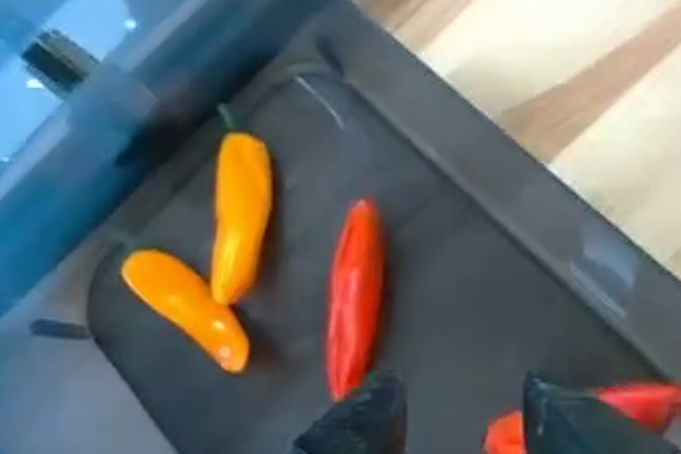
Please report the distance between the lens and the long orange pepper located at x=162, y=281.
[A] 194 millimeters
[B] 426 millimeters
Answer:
A
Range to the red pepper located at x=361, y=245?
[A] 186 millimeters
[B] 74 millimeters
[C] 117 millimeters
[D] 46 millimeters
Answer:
A
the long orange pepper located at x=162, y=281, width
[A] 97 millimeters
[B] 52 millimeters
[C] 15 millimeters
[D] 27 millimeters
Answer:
C
